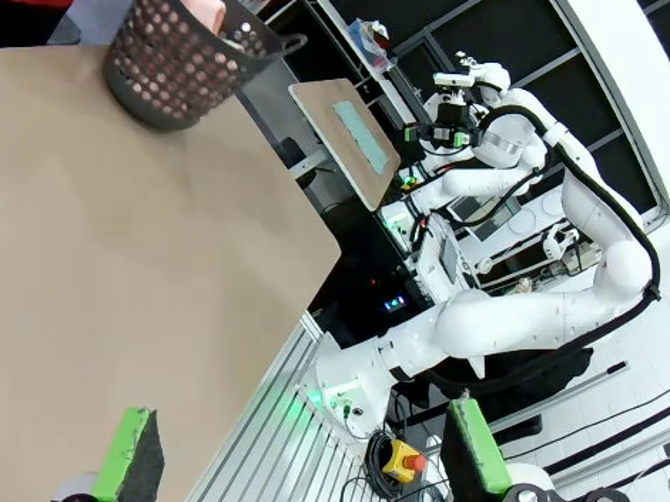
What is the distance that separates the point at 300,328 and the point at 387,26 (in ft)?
13.17

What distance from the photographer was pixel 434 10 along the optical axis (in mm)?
4317

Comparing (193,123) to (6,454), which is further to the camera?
(193,123)

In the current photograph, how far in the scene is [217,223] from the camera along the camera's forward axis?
816 millimetres

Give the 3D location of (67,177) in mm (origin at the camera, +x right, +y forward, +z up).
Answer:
(-327, 574, 93)

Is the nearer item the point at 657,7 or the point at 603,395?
the point at 603,395

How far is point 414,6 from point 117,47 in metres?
4.24

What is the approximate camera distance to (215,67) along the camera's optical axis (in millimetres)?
702

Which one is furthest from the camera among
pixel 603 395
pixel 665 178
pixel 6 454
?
pixel 665 178

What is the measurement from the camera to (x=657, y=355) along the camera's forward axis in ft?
10.12

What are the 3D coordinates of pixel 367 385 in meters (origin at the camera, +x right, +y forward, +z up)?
(0.068, 1.041, -0.277)

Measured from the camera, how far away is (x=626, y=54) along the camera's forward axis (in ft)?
12.62

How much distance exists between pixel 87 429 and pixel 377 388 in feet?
2.30

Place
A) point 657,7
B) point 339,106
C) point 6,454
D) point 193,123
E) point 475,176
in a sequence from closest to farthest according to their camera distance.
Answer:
point 6,454
point 193,123
point 475,176
point 339,106
point 657,7

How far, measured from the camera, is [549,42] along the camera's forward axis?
4.22 meters

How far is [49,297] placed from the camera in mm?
471

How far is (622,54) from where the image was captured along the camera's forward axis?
12.650 ft

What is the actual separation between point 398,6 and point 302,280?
4152mm

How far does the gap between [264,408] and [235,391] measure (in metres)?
0.28

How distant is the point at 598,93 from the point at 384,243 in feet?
11.37

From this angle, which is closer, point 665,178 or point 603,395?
point 603,395

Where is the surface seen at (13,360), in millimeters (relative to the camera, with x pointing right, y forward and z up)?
(-293, 401, -98)

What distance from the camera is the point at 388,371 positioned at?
3.398 feet
